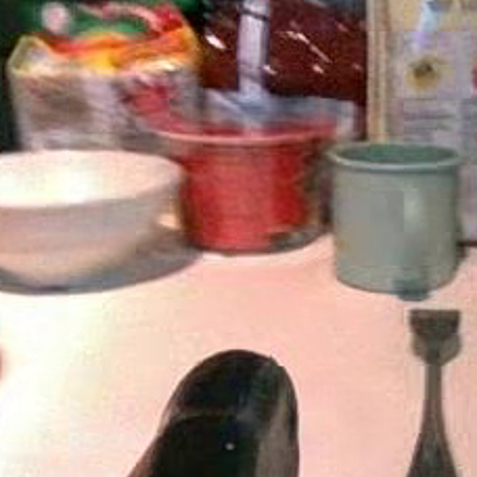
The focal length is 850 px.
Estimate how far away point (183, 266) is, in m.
0.551
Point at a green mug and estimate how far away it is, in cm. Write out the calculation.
Location: (394, 191)
Opposite edges: (333, 219), (457, 219)
Span in the image = 457 - 333 = 124 px
Physical span: about 7.4 cm
Distance = focal length * physical span / span in the image = 850 * 7.4 / 124 = 50.7 cm
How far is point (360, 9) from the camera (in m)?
0.663
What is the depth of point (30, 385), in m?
0.383
